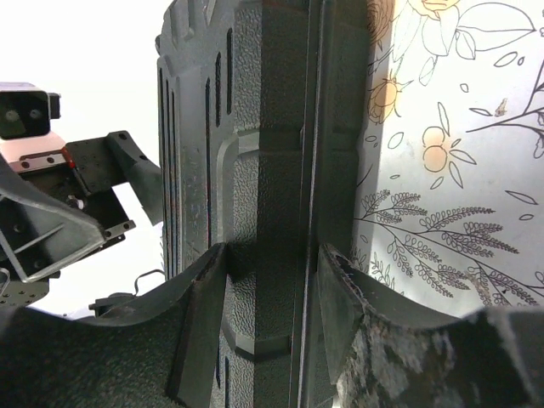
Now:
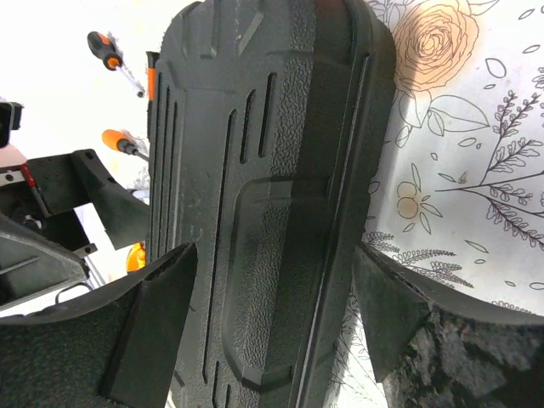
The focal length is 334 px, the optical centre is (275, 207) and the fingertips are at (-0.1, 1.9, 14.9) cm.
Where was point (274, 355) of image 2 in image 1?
[264, 321]
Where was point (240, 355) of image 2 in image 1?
[231, 322]
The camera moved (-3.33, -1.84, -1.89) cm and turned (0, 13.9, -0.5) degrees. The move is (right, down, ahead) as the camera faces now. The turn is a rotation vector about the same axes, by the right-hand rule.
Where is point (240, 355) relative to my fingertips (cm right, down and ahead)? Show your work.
Same point in image 1: (231, 322)
Lens distortion: small
Without the rotation = (231, 322) rotated by (0, -13.9, 0.5) degrees = (143, 329)
Disparity in x = 143 − 240 = -97 px
Pixels from centre = 143 − 275 = -132 px
Depth = (focal length × move right − pixels from centre × move ahead) ÷ disparity = (334 × (-3.33) − (-132) × (-1.89)) ÷ (-97) = (-1112.22 − 249.48) ÷ (-97) = -1361.7 ÷ (-97) = 14.0 cm
Right of the camera = (x − centre x) × depth ÷ focal length = (240 − 275) × 14.0 ÷ 334 = -1.5 cm
Down from the camera = (y − centre y) × depth ÷ focal length = (355 − 207) × 14.0 ÷ 334 = 6.2 cm
From the fingertips = (right, down, depth) − fingertips = (-1.5, 6.2, 14.0) − (-0.1, 1.9, 14.9) = (-1.4, 4.3, -0.9) cm
Would closing now pinch that exact spot? no
